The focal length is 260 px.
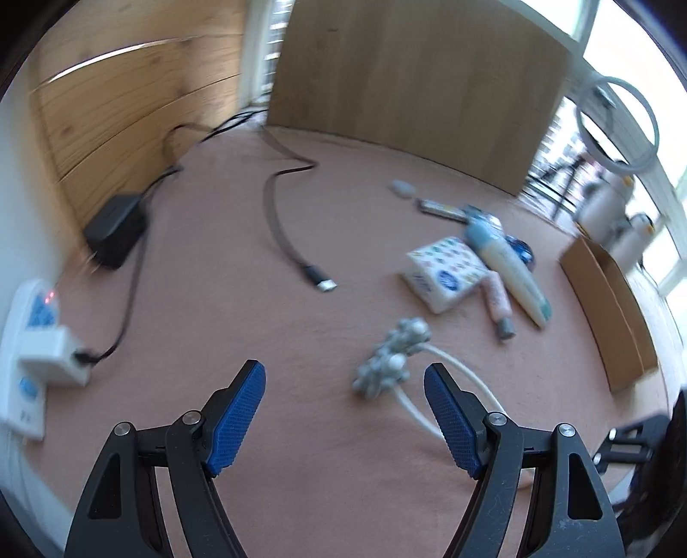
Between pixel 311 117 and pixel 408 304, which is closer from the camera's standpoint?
pixel 408 304

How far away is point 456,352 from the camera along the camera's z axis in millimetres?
197

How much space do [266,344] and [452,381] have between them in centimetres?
12.3

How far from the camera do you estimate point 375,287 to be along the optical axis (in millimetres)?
219

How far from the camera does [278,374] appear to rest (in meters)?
0.159

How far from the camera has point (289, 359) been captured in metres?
0.168

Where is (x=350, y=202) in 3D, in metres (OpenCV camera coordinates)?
(0.007, -0.101, 0.288)

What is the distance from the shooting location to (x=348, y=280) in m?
0.218

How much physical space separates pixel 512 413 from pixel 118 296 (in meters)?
0.339

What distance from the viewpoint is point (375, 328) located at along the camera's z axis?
19.6 cm

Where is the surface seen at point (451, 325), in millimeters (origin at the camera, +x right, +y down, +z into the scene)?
(92, 29, 212)

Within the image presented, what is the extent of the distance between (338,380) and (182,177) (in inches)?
11.81

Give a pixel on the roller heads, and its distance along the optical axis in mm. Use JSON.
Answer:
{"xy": [393, 356], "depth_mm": 143}

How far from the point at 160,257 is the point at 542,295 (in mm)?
390

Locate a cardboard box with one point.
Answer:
(610, 313)

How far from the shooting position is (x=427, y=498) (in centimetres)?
12.4

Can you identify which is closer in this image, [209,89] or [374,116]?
[209,89]

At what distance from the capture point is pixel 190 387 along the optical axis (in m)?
0.139
